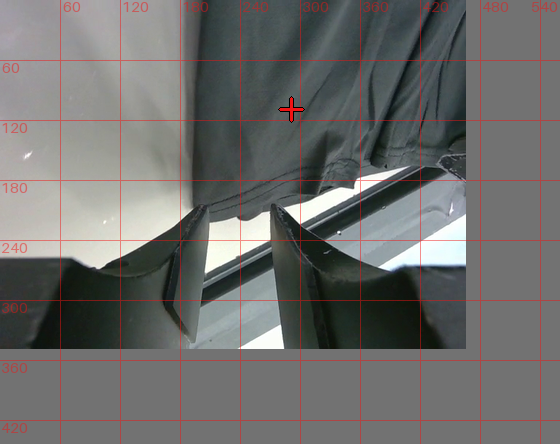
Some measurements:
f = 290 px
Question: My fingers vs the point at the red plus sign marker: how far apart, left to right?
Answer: 1.1 inches right

